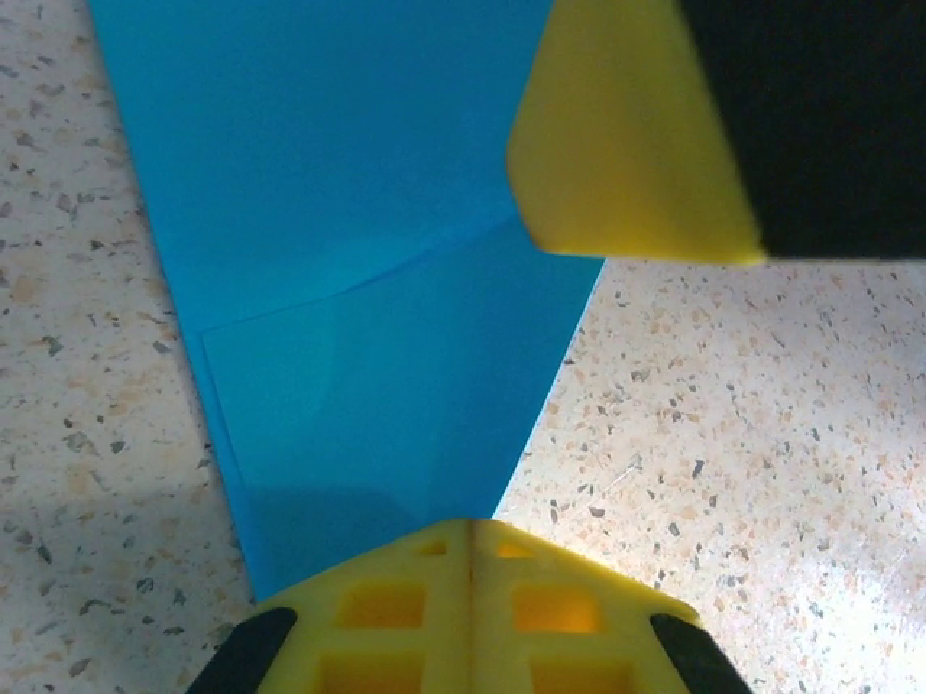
Q1. Compute the lateral displacement of the cyan-blue paper at column 378, row 324 from the center of the fingertips. Answer in centimeters. Digits only. Use signs: + is right.
A1. -2.0

Q2. depth from camera for the cyan-blue paper at column 378, row 324
Answer in centimeters. Digits only.
A2. 12.1

